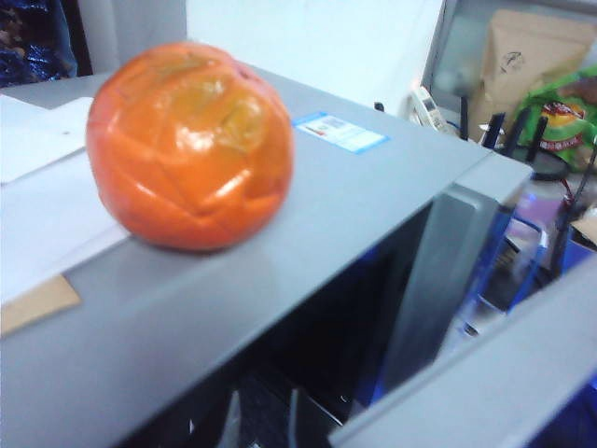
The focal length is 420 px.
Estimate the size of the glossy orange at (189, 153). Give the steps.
Physical size ≈ 7.5 cm
Edge pixels: (189, 43), (189, 249)
Apparent size = 249 - 43 = 206 px
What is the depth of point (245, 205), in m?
0.154
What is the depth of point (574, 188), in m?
0.747
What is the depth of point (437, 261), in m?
0.280
